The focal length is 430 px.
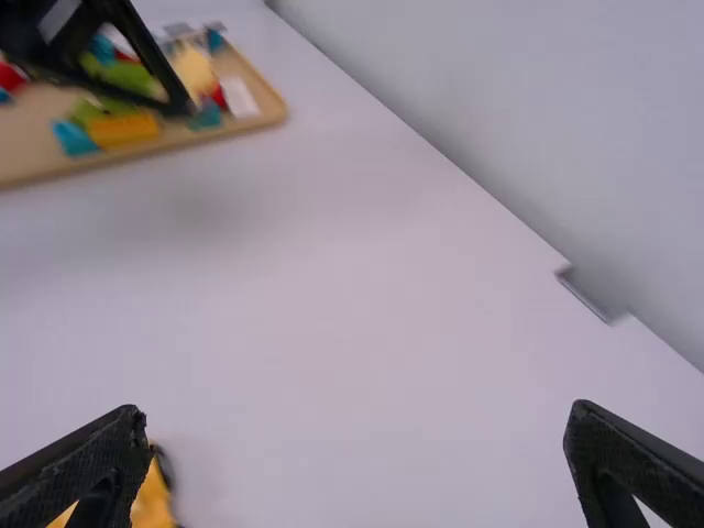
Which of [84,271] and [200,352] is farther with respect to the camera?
[84,271]

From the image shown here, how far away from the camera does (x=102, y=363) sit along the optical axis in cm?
30.2

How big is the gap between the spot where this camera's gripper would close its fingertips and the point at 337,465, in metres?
0.199

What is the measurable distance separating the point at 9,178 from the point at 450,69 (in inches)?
18.55

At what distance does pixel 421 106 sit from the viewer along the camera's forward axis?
56.1cm

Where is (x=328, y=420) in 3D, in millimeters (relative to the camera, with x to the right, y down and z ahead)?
(-17, 102, 291)

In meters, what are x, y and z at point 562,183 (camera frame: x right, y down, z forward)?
(0.207, -0.085, 0.426)

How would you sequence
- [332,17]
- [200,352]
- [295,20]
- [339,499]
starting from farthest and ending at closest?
[295,20]
[332,17]
[200,352]
[339,499]

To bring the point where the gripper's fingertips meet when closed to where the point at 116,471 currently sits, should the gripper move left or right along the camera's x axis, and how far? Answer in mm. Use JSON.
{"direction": "left", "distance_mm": 47}

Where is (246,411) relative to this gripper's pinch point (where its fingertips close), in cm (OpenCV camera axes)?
(-7.2, 6.1, 19.5)

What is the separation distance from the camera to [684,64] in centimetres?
30.9

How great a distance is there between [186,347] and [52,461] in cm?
26.1

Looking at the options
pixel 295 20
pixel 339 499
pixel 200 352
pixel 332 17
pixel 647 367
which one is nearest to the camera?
pixel 339 499

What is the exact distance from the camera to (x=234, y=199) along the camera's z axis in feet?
1.401

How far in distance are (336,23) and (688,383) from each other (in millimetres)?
639

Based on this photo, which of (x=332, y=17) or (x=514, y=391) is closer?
(x=514, y=391)

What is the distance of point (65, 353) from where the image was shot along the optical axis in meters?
0.304

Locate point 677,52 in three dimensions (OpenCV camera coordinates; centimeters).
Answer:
(23.5, -15.8, 31.1)

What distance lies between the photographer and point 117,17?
0.769 ft

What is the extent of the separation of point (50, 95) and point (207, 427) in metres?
0.476

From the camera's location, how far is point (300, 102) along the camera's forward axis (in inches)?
22.14

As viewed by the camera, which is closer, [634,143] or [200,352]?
[200,352]

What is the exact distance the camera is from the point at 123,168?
44.3 centimetres

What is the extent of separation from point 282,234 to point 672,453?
359 mm

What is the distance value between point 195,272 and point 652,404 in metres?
0.376

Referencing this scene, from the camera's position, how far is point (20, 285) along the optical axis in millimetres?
338

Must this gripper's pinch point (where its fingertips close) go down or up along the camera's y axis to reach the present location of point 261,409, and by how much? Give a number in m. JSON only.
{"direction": "down", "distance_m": 0.060}
